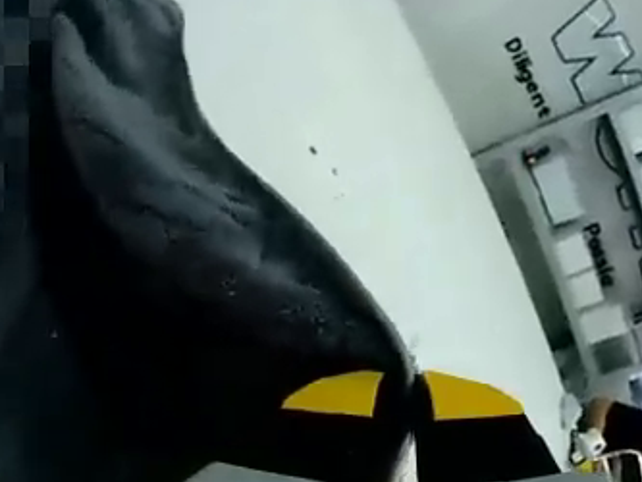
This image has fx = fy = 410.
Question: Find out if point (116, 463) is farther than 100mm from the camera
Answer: Yes

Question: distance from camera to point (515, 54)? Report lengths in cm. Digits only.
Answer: 212.5

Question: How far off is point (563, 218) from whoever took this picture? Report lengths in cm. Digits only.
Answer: 203.8

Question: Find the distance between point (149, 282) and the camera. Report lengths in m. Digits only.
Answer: 0.171

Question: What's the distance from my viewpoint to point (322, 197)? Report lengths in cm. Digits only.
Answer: 38.5

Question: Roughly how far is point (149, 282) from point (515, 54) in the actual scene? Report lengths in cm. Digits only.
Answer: 260.0

